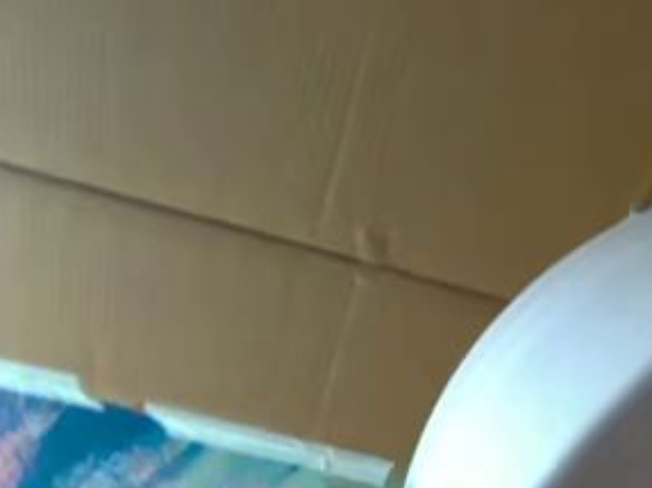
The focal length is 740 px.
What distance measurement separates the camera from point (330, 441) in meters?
0.696

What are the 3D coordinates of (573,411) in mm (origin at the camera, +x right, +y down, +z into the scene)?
(24, 17, 70)

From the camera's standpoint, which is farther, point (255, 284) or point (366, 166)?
point (255, 284)

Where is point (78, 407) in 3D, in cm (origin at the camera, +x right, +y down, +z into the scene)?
(-24.0, 16.1, 74.2)

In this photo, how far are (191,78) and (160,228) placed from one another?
132 millimetres

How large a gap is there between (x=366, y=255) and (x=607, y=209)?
18.7 cm

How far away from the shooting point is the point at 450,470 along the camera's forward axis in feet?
0.283

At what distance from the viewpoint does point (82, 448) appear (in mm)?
770

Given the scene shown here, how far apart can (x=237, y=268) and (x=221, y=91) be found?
14.9 centimetres

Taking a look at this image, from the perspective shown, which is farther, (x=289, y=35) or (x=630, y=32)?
(x=289, y=35)

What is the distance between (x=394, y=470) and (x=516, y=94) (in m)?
0.385

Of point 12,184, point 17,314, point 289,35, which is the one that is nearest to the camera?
point 289,35

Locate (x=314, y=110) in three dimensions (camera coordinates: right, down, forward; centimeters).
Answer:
(-0.6, -9.5, 53.9)

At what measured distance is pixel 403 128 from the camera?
53.0 centimetres

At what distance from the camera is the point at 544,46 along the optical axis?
48.0 cm

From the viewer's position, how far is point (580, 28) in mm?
469

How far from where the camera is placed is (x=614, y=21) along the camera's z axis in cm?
46.3

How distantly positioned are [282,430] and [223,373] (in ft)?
0.266

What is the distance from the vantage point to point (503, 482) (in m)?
0.072

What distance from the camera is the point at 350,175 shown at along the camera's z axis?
0.558 meters

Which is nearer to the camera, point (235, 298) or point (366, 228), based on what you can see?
point (366, 228)

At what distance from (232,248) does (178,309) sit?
8.6 cm

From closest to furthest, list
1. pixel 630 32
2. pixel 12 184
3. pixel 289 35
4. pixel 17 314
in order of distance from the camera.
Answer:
1. pixel 630 32
2. pixel 289 35
3. pixel 12 184
4. pixel 17 314
